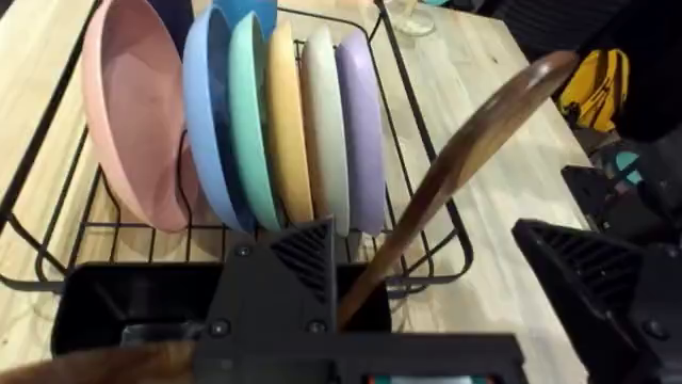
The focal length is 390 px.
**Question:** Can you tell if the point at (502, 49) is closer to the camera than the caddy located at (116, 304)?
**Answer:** No

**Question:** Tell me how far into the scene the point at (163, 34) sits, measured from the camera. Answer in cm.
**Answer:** 32.3cm

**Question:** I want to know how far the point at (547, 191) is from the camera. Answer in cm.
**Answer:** 49.3cm

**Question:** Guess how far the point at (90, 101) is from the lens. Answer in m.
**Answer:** 0.213m

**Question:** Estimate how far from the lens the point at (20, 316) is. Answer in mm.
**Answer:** 273mm

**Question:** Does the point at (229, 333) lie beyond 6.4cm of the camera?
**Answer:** Yes

